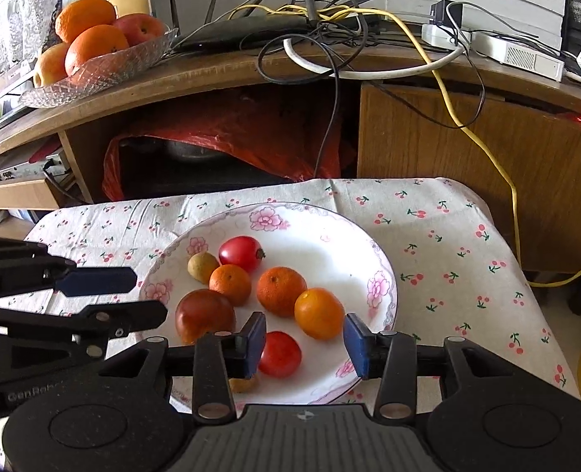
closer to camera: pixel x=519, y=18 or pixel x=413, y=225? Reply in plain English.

Pretty sure it's pixel x=413, y=225.

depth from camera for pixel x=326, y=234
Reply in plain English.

About 24.6 cm.

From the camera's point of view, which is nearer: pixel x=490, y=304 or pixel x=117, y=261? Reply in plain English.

Pixel x=490, y=304 is closest.

